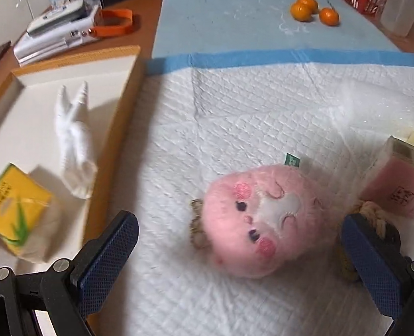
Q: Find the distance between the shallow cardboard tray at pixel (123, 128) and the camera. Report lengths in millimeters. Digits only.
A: 193
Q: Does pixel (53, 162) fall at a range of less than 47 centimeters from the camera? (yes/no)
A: Yes
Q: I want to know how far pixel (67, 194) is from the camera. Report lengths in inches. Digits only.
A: 6.8
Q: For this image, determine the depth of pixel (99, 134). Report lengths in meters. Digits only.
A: 0.202
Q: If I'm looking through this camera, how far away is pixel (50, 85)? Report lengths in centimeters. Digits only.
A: 24.9
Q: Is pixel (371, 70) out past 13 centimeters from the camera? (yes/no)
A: Yes
